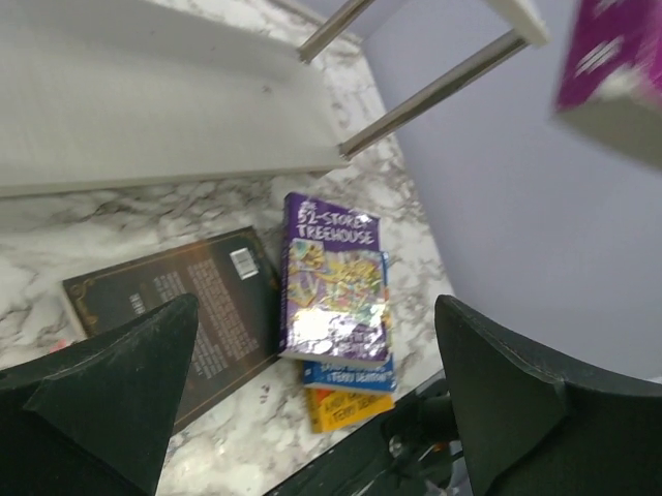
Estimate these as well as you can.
The gripper must shift which way to line up with the dark brown book seen at <226, 269>, left or right? Tell me briefly.
Looks like left.
Estimate the distance between the camera and the dark brown book seen at <226, 269>. Answer in a sentence.
Its depth is about 16.4 inches.
